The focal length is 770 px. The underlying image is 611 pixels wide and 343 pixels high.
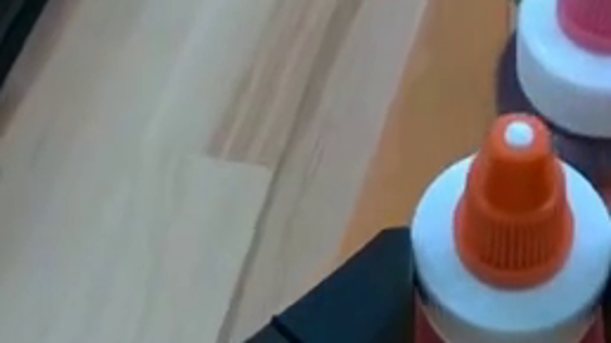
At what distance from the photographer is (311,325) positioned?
7.7 centimetres

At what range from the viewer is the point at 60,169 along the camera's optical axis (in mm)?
227

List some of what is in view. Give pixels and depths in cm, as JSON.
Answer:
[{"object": "pink-tipped bottle", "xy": [607, 34], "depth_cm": 11.0}, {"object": "orange-tipped bottle", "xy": [510, 280], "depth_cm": 9.0}]

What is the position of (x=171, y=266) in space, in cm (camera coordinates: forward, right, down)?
(20.8, -3.3, 2.4)

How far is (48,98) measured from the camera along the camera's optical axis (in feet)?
0.779

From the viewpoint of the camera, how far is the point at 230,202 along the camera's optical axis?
211 millimetres

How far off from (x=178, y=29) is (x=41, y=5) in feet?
0.151

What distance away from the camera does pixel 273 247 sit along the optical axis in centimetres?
20.3

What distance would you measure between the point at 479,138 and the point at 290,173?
0.052 metres

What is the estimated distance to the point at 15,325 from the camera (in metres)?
0.212

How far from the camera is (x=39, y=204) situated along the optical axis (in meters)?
0.224

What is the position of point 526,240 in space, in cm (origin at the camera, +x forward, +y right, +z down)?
(8.6, 2.6, 0.8)

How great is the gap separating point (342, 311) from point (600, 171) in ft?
0.216

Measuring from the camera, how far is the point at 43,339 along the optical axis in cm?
20.9

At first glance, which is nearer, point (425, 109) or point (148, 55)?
point (425, 109)

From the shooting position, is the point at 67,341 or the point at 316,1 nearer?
the point at 67,341

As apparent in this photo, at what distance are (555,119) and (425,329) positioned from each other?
4.2 centimetres
